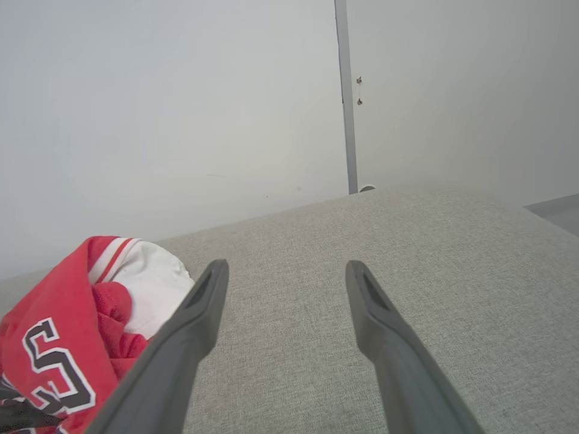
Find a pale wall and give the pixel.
(x=139, y=121)
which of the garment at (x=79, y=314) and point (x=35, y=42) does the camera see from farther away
Point (x=35, y=42)
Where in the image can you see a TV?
TV not found
